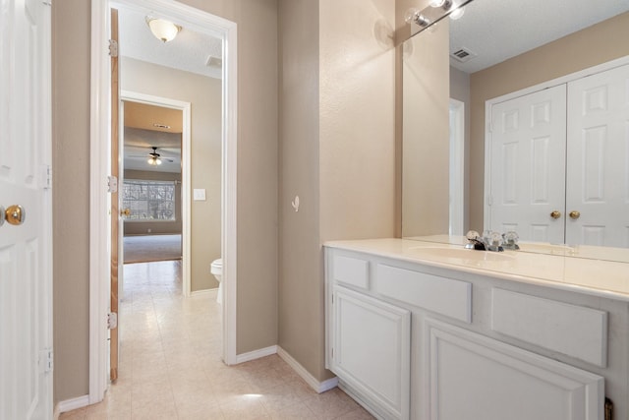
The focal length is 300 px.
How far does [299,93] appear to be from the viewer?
5.81ft

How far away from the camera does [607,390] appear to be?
68 centimetres

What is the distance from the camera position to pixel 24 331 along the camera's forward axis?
1.02 meters

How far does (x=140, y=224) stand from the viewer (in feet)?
33.9

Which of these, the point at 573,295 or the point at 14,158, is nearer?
the point at 573,295

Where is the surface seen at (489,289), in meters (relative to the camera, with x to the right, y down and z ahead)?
(0.53, 0.24, 0.89)

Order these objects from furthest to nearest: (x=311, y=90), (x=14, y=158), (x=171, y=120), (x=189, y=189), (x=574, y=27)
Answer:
(x=171, y=120), (x=189, y=189), (x=311, y=90), (x=574, y=27), (x=14, y=158)

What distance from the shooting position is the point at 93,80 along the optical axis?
59.5 inches

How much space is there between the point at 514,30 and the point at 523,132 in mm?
481

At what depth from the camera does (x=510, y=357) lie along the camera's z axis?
0.84m

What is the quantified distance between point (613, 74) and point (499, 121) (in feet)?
1.38

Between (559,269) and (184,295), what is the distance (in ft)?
10.7

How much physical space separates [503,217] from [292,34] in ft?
5.25

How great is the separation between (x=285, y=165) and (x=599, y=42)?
1.54 m

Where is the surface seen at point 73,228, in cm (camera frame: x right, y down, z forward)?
(-122, 9, 149)

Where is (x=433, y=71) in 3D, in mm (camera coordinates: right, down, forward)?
(706, -819, 1744)

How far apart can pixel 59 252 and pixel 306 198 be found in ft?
4.14

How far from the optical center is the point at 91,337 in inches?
59.0

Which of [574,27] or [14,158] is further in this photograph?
[574,27]

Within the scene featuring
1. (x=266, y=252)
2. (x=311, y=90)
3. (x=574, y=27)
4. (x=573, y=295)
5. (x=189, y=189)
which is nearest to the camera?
(x=573, y=295)

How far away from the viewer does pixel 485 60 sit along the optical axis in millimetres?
1494

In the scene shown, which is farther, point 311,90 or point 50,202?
point 311,90

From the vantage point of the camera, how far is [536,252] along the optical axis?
1274mm
